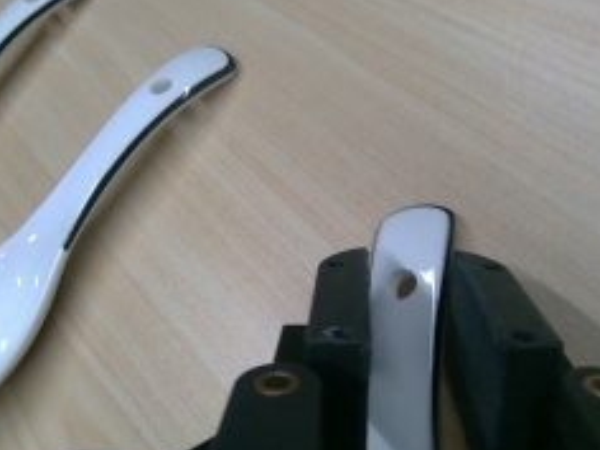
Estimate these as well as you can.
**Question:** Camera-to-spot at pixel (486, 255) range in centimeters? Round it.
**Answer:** 11

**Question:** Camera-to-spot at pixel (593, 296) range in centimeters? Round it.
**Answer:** 10

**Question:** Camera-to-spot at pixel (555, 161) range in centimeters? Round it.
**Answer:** 11

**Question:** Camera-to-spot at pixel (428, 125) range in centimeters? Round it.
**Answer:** 13

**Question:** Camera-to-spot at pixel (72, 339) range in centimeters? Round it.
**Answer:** 15

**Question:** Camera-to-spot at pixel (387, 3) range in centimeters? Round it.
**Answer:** 15

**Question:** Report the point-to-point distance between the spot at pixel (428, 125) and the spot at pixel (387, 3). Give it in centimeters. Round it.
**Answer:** 4

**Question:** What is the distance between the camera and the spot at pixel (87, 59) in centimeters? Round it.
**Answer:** 19

